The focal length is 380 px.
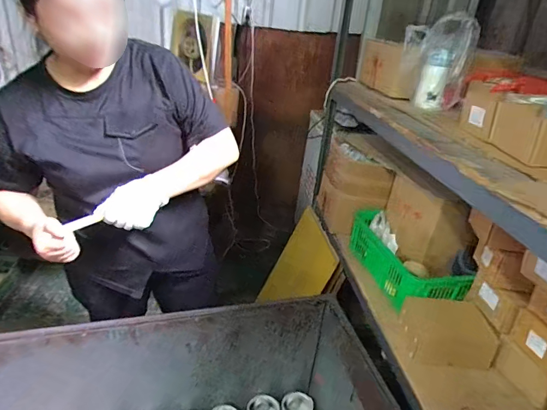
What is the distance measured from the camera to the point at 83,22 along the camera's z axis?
754mm

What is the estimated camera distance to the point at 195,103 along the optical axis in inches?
35.57

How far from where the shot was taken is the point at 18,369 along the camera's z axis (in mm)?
955

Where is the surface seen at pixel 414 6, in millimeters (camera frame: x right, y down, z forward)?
(812, -1143, 2203)

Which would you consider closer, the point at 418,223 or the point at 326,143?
the point at 418,223

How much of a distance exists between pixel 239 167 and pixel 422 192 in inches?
63.51

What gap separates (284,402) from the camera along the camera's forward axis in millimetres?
1249

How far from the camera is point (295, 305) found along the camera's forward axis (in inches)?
46.31

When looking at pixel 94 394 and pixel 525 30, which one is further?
pixel 525 30

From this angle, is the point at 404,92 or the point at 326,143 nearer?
the point at 404,92

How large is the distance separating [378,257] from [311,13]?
5.389 feet

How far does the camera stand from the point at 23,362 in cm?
95.4

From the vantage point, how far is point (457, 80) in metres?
1.116

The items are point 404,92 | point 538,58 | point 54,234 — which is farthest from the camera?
point 538,58

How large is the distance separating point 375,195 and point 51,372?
3.732ft

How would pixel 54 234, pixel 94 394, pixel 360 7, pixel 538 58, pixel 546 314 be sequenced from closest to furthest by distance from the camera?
pixel 54 234 → pixel 546 314 → pixel 94 394 → pixel 538 58 → pixel 360 7

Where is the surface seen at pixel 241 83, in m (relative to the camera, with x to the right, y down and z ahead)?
(-0.200, -0.758, 2.375)

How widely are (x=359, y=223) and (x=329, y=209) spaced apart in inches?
8.73

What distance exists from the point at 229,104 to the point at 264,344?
1410mm

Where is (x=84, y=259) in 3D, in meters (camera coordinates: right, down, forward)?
(-0.397, 0.115, 0.801)

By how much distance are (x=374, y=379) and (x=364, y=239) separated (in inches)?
18.99

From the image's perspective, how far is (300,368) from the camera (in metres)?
1.254

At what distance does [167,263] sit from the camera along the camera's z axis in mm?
977
